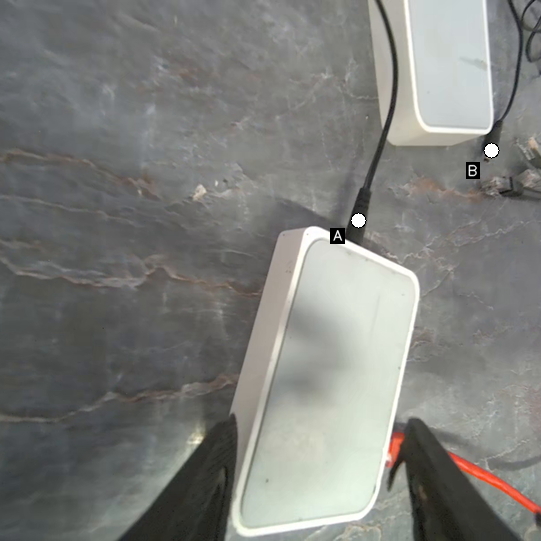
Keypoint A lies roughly 8.4 cm from the fingertips.
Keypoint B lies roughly 20.8 cm from the fingertips.
